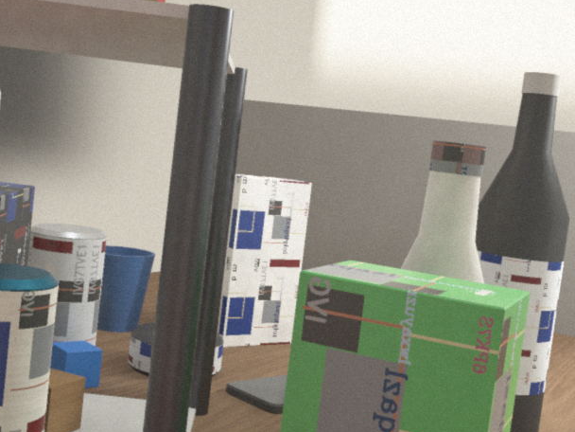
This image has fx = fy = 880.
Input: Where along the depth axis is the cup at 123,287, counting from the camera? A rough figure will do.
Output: 36 inches.
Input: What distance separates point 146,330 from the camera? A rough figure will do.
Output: 32 inches.
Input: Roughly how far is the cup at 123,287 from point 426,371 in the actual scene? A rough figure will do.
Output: 24 inches.
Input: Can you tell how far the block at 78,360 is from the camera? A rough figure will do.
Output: 28 inches.
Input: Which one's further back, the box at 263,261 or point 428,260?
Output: The box at 263,261.
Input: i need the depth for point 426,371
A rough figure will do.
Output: 14 inches.
